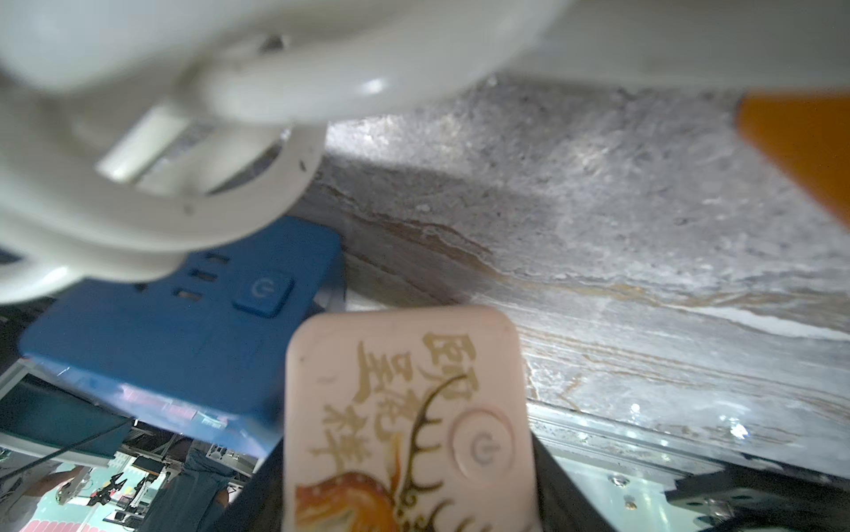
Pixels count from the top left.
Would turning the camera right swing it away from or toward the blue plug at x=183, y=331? away from
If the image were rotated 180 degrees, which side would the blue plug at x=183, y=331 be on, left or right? right
